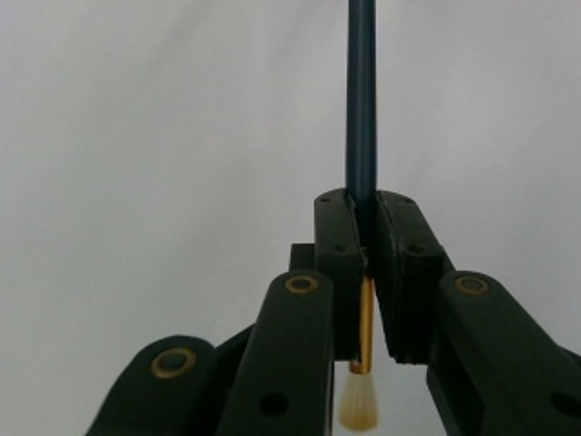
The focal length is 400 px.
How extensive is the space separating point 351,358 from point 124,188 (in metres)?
0.14

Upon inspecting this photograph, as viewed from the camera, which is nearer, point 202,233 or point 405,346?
point 405,346

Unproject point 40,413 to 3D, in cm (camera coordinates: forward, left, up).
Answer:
(18.6, 11.2, -8.8)

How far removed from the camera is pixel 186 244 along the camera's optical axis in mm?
177

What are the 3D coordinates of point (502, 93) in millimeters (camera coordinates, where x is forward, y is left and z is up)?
(157, -88, 52)

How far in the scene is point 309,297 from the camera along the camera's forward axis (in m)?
0.07

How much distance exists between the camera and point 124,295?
181 mm

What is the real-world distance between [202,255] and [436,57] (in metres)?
0.13

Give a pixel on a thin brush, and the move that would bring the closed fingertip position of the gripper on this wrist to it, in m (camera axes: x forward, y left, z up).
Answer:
(360, 109), offset (-0.021, 0.003, 0.027)

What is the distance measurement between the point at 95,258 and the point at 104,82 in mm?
79

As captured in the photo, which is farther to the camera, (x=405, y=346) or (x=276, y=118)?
(x=276, y=118)

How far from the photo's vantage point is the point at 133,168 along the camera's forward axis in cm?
18.1

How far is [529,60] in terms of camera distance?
0.15 meters

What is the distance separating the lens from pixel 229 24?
0.576 feet

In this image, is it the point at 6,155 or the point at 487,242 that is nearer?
the point at 487,242

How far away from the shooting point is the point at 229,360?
0.209 feet

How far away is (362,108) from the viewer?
0.09 meters

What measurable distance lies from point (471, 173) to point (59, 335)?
0.20 metres
